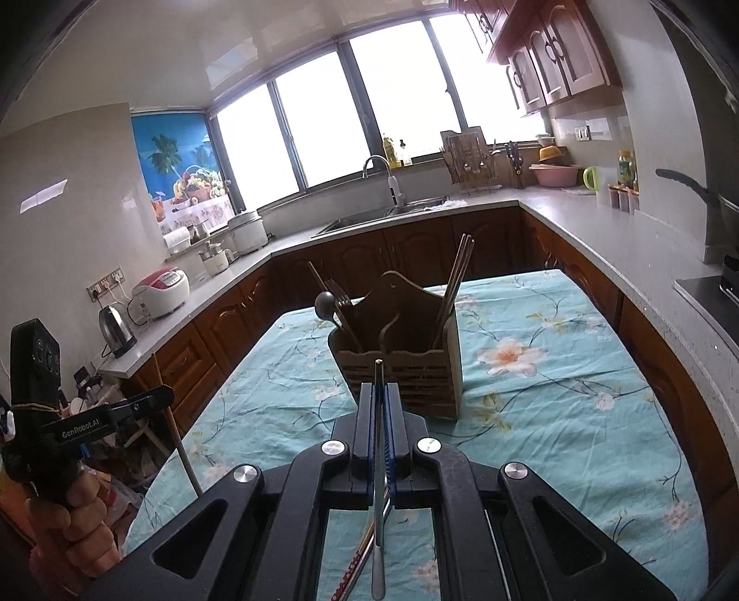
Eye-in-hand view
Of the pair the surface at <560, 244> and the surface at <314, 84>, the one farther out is the surface at <314, 84>.
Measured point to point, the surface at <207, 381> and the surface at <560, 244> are 60 inches apart.
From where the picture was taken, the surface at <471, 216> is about 47 inches away.
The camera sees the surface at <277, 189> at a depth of 79 inches.
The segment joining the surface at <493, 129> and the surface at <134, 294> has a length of 91 inches.
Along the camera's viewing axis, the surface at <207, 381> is 45 inches out.
